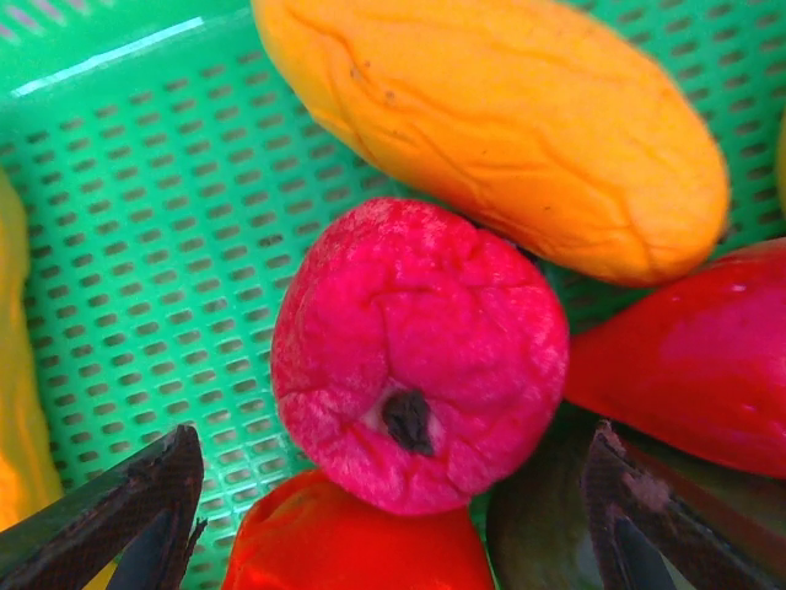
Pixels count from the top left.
Cutting away the image from the top down, is the long yellow plastic fruit located at (31, 486) gone before the red fruit located at (419, 361)? Answer: no
Sweeping a vertical line from the image's left edge toward its right, would it reach the long yellow plastic fruit located at (31, 486) before the red fruit located at (419, 361)? Answer: yes
Would the long yellow plastic fruit located at (31, 486) need a longer hook than the red fruit located at (419, 361) to pull it in to the camera? Answer: yes
Suppose the long yellow plastic fruit located at (31, 486) got nudged directly away from the red fruit located at (419, 361). Would it move to the right or left in the image? Answer: left
